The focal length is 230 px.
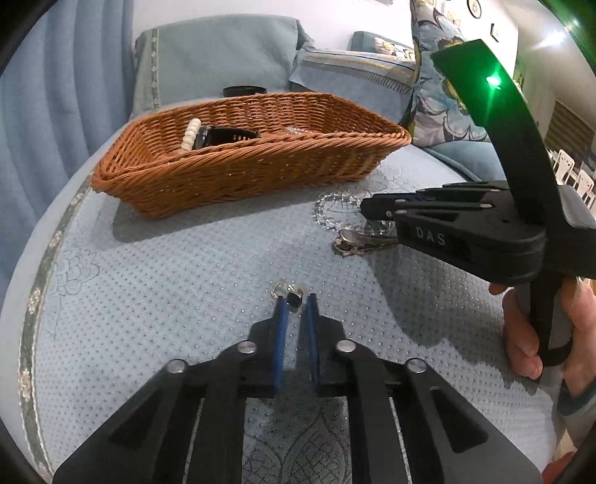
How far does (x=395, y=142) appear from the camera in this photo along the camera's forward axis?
0.175 m

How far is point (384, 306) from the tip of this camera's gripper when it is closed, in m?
0.054

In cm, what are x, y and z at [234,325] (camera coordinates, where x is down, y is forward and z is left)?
(4.4, 11.9, 3.5)

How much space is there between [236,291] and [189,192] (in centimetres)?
8.7

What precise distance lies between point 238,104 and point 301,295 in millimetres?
267

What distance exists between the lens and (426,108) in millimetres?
362

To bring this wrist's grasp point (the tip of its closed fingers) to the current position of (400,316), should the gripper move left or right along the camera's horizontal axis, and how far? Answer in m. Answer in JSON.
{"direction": "right", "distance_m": 0.064}

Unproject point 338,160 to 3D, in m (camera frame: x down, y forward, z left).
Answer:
(-0.075, 0.188, -0.036)

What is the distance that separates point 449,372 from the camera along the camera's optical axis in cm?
9.9

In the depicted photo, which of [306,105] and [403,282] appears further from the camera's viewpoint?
[306,105]

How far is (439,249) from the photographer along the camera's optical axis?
0.291 ft

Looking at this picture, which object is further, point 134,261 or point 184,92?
point 184,92

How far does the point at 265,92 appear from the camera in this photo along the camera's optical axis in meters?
0.766

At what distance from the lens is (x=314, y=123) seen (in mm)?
309

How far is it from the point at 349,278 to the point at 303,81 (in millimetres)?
993

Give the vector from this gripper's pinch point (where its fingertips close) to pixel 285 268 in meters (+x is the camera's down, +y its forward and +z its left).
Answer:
(-0.020, 0.018, 0.007)

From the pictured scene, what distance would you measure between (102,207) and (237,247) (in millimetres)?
186

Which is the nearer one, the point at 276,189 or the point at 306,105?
the point at 276,189

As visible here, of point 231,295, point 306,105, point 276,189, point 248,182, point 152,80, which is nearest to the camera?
point 231,295

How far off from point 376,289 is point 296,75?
1.079m

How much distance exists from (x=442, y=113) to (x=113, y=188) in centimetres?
54.5

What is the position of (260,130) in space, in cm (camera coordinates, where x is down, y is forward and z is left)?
(-15.8, 28.3, 5.0)

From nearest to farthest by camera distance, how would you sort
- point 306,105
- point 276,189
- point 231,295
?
1. point 231,295
2. point 276,189
3. point 306,105

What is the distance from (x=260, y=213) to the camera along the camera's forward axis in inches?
7.33

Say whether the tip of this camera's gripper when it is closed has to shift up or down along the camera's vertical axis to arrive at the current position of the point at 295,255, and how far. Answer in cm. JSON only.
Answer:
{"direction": "up", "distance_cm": 2.9}

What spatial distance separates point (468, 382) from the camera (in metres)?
0.093

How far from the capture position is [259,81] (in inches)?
33.60
